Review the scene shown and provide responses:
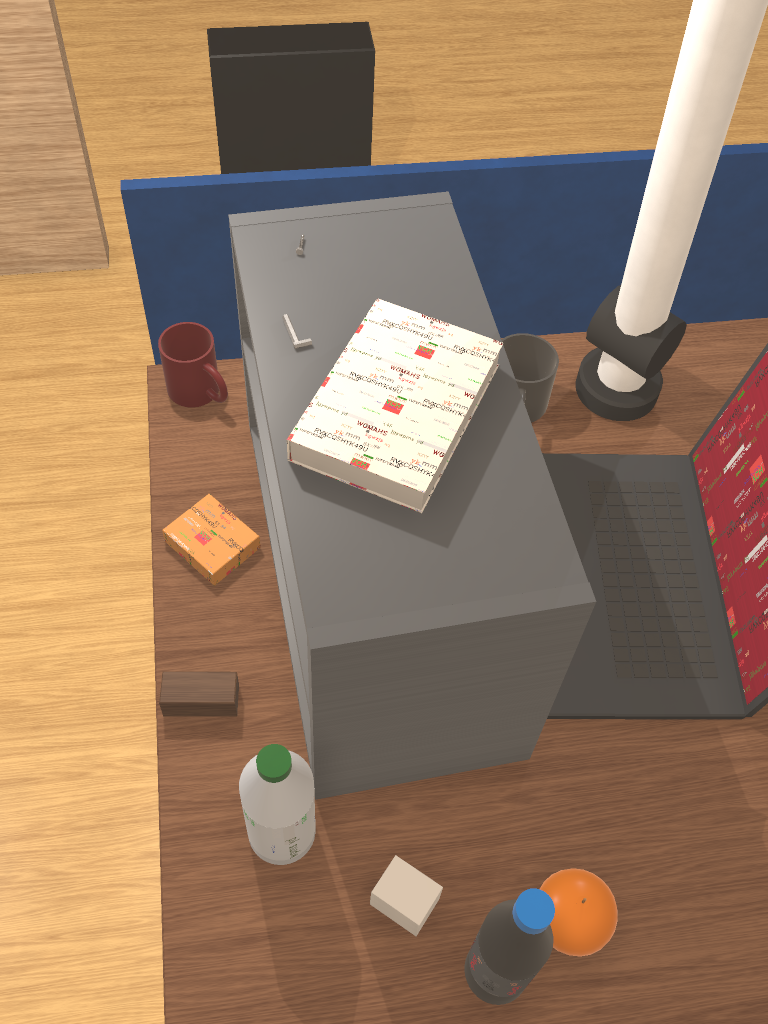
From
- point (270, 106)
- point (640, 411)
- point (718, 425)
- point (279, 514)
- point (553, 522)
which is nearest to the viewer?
point (553, 522)

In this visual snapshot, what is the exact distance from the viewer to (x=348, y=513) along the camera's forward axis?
2.903ft

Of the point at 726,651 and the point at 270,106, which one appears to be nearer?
the point at 726,651

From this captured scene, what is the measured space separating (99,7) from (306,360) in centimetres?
294.9

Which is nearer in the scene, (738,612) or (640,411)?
(738,612)

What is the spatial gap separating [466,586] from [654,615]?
1.452 ft

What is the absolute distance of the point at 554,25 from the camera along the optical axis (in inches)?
135.92

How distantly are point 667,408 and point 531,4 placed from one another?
8.542ft

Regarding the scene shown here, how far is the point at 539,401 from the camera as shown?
1.351 meters

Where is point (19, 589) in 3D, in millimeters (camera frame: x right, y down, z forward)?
(-755, 161, 2226)

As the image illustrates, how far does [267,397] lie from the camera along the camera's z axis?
0.950 m

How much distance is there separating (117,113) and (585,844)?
2.697m

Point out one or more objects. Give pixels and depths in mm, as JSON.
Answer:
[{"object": "block", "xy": [405, 895], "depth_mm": 1003}, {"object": "box", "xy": [211, 539], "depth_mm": 1233}]

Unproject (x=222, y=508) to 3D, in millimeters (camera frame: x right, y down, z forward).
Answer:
(-189, -4, 1257)

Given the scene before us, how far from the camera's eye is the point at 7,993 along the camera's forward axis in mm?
1798

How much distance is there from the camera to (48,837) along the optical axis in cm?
194.5

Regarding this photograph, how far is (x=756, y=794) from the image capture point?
3.669ft

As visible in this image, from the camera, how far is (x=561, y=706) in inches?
45.32
